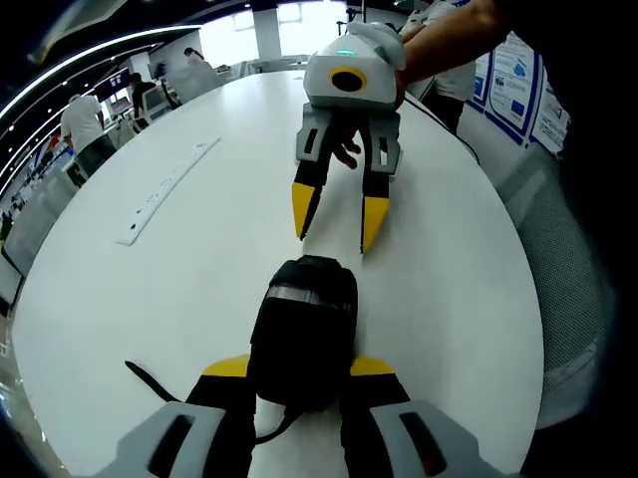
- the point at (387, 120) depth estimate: 15.8 centimeters
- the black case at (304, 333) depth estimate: 7.8 centimeters
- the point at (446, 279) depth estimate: 18.2 centimeters
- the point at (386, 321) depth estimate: 16.4 centimeters
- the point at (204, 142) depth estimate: 38.9 centimeters
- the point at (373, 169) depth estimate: 16.7 centimeters
